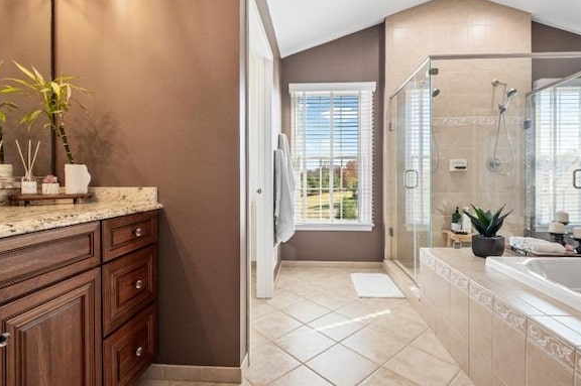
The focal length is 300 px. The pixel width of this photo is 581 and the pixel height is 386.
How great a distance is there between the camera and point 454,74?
2.84m

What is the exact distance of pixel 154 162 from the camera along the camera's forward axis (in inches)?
61.0

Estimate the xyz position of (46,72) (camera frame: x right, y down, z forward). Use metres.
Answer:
(-1.25, -0.62, 1.56)

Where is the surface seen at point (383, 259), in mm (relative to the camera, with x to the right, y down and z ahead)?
(1064, 756, 3385)

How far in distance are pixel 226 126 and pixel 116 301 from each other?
0.91 metres

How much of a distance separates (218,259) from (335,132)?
2352 millimetres

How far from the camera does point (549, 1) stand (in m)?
2.84

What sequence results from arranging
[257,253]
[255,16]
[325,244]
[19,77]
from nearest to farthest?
[19,77] → [255,16] → [257,253] → [325,244]

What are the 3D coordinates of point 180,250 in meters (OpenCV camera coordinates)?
(-0.56, 0.29, 1.54)

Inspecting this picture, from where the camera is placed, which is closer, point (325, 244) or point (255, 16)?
point (255, 16)

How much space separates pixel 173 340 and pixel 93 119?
121 centimetres

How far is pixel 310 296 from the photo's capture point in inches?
103

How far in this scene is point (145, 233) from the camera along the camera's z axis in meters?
1.43

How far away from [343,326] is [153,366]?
47.1 inches

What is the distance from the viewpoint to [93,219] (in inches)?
43.6

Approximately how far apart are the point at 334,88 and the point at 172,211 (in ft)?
8.20

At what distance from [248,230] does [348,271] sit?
1.97 m

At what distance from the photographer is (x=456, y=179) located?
2885 millimetres

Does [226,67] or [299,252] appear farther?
[299,252]

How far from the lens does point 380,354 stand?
5.71 ft

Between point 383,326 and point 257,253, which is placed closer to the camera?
point 383,326

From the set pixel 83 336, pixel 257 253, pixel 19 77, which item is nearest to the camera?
pixel 83 336

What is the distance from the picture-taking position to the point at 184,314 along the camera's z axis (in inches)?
60.8
